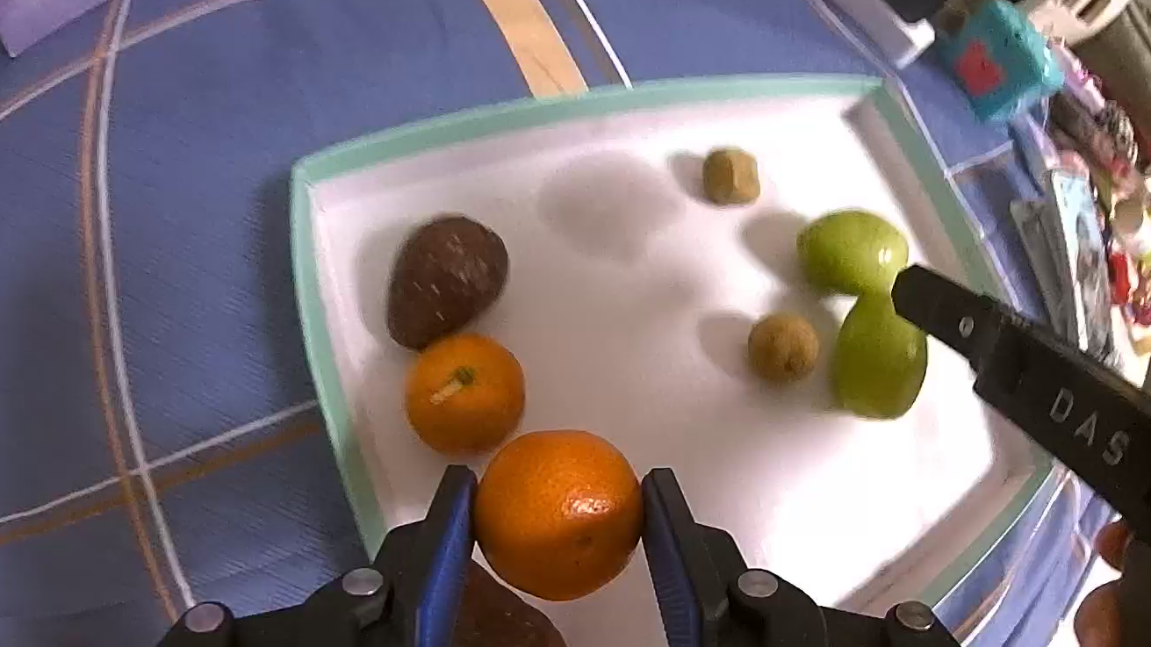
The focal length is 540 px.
Operator: A rope from the camera is just long enough to reach the dark brown fruit located at <453, 264>. Would it reach the small orange located at <560, 494> too?
Robot: Yes.
Operator: Which of the dark brown fruit located at <453, 264> or the small orange located at <560, 494> would a ball rolled straight from the camera at constant speed hit first, if aimed at each in turn?
Robot: The small orange.
Operator: Which side of the photo, top or bottom, should a crop start from so that the small orange located at <560, 494> disappears before the dark brown fruit located at <453, 264>?
Robot: Bottom.
